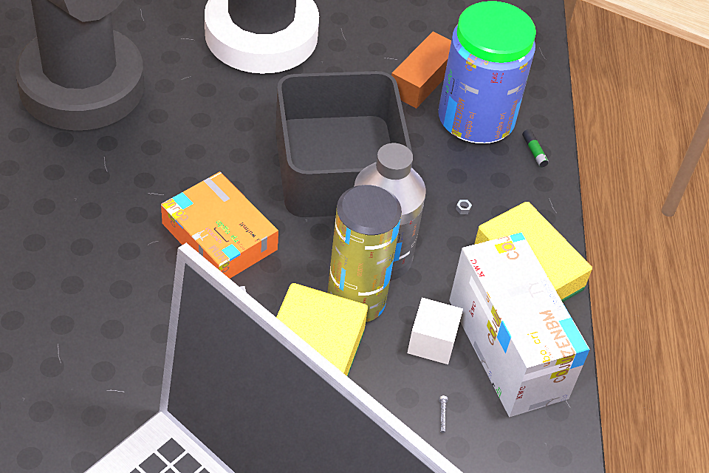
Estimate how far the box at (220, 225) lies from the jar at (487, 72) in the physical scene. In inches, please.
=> Approximately 11.4 inches.
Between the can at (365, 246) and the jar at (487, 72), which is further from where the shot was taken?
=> The jar, I'd say.
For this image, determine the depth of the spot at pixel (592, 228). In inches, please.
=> Roughly 94.5 inches from the viewpoint.
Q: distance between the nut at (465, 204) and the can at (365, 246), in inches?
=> My estimate is 8.4 inches.
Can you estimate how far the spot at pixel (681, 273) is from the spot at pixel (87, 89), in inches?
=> approx 58.8 inches
